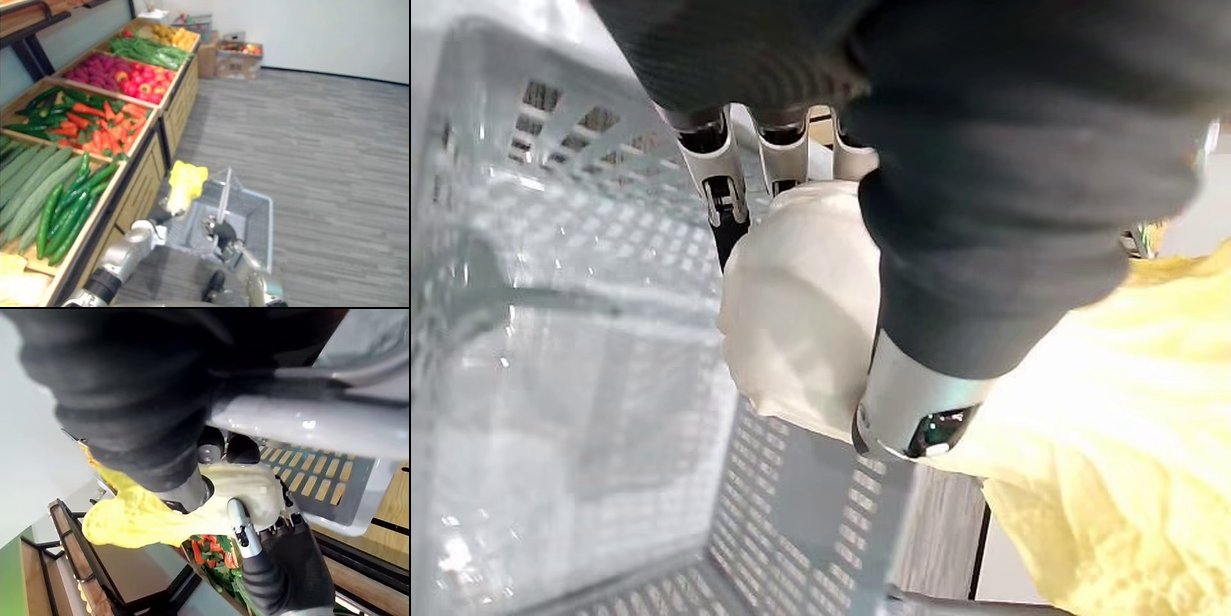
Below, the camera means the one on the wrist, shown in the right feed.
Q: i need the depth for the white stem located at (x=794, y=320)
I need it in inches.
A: 4.9 in
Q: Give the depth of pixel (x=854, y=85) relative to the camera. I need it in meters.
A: 0.061 m
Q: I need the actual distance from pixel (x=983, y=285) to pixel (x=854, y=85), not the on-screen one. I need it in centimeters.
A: 3.7 cm
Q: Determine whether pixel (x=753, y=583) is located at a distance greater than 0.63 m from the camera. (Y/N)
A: N
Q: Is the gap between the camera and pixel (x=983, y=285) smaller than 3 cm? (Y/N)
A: N
